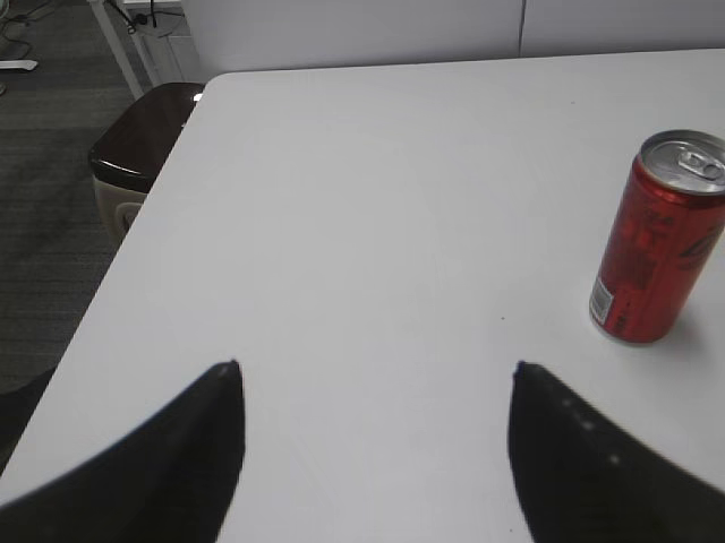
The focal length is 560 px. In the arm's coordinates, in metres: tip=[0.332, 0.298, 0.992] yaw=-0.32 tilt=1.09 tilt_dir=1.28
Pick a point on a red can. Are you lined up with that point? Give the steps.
Red can: pixel (671, 215)
Spot straight below the gripper: below the image
Offset right in the image ≈ 0.155 m
Offset up in the image ≈ 0.164 m
Image right, in the arm's axes = (cos(yaw), sin(yaw)) = (cos(-0.32), sin(-0.32)) = (0.949, -0.315)
Image up, in the arm's axes = (-sin(yaw), cos(yaw)) = (0.315, 0.949)
Move = offset right × image right + offset up × image up = 0.155 × (0.949, -0.315) + 0.164 × (0.315, 0.949) = (0.199, 0.107) m
Goal = tip + move = (0.332, 0.298) + (0.199, 0.107) = (0.531, 0.405) m
Length of the move = √(0.199² + 0.107²) = 0.226 m
Lined up (within 0.02 m)? 0.226 ≥ 0.02, so no
